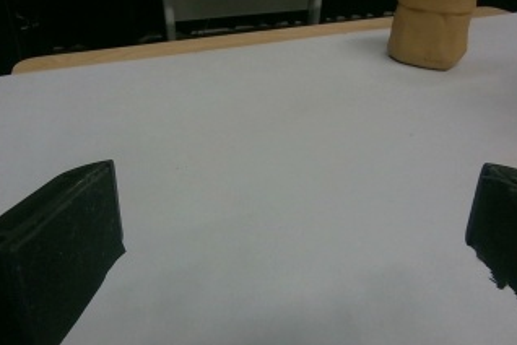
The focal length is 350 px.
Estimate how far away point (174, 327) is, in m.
0.159
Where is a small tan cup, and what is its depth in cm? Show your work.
Location: (428, 36)
Edge pixels: (395, 14), (467, 30)
Span in pixels = √((467 − 395)² + (30 − 14)²) = 74 px
Actual span ≈ 7.3 cm
Depth = focal length × actual span ÷ span in pixels = 350 × 7.3 ÷ 74 = 34.5 cm
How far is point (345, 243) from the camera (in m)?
0.198
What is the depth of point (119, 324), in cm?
15.9
